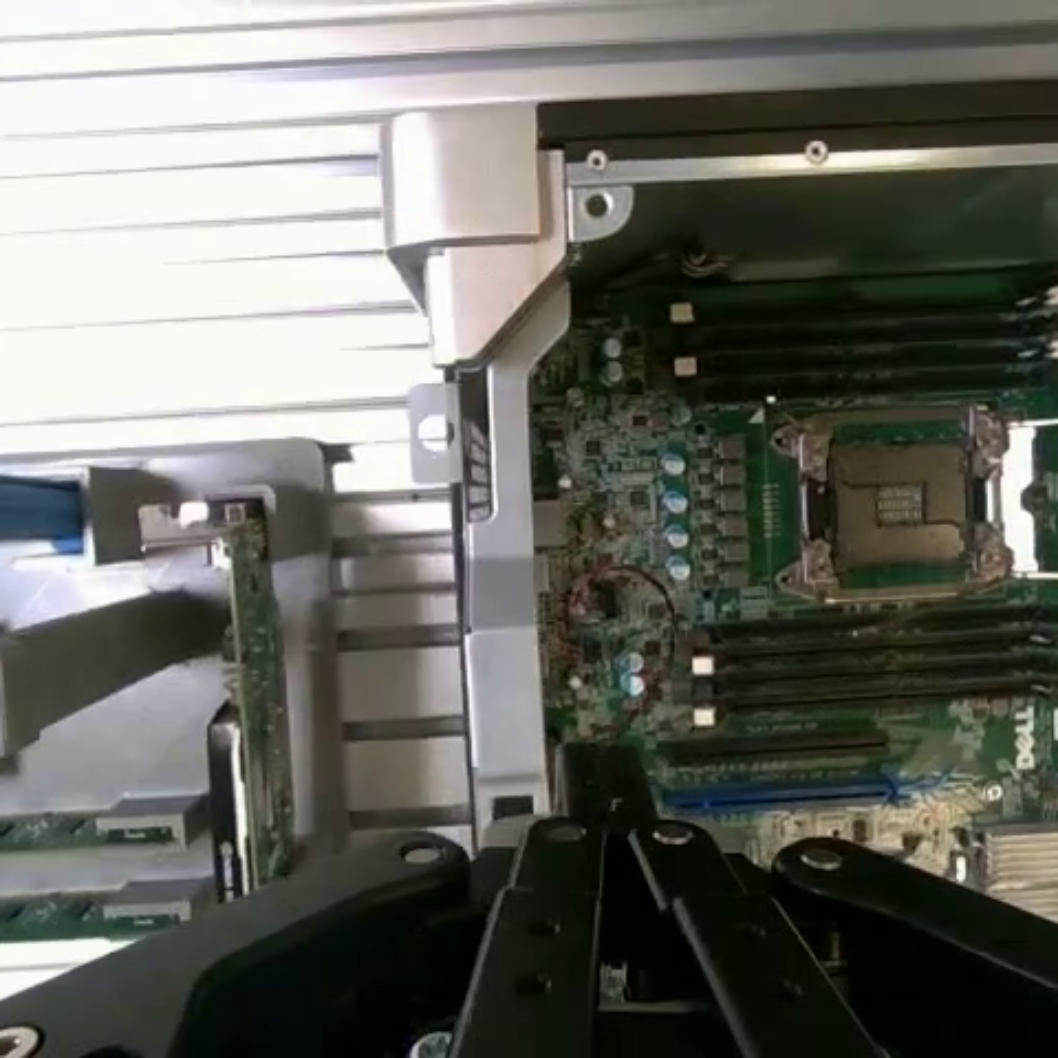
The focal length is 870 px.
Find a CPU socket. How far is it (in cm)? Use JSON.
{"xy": [898, 483], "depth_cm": 34.7}
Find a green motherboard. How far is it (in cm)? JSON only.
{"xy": [889, 541], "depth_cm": 34.8}
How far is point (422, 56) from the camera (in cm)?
35.6
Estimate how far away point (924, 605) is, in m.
0.349
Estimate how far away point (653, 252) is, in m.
0.284
